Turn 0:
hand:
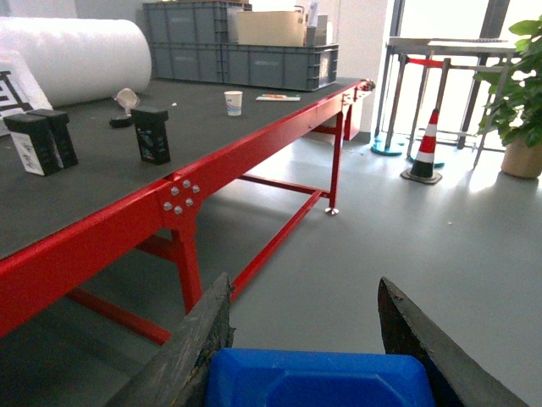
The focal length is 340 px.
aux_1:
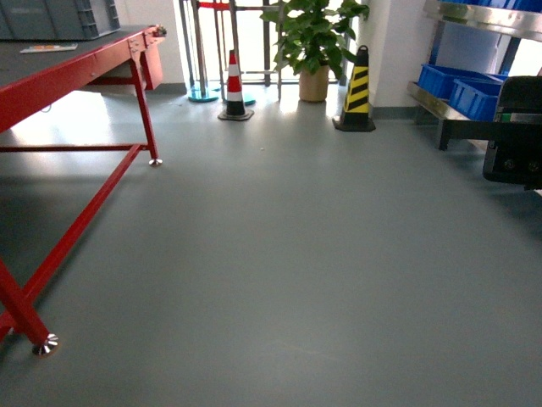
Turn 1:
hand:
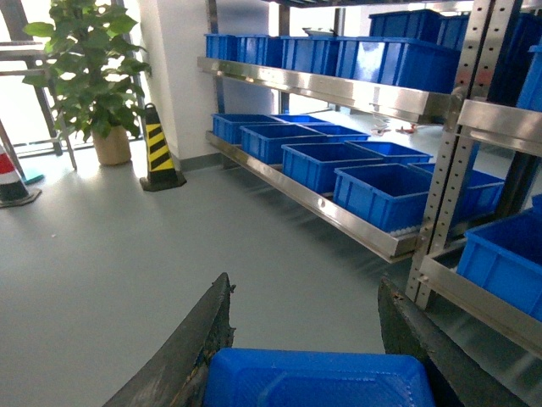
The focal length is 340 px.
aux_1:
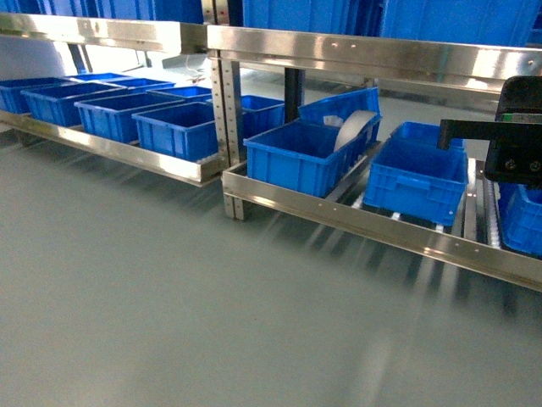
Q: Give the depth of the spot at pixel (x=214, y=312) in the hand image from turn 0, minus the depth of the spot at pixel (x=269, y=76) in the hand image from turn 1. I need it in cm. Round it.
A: -167
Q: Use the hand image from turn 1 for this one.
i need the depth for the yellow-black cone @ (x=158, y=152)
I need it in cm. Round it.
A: 255
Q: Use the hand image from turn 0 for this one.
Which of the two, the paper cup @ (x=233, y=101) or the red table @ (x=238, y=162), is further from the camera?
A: paper cup
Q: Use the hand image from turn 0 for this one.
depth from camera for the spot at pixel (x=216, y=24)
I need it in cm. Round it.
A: 208
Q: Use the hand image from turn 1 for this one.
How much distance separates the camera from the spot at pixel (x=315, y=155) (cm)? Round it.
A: 200
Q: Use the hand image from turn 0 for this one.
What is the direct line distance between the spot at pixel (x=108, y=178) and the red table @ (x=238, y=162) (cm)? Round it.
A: 37
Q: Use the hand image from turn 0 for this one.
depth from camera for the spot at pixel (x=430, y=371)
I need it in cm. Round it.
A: 6
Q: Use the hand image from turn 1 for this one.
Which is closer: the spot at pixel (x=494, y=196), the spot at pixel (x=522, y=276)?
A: spot at pixel (x=522, y=276)
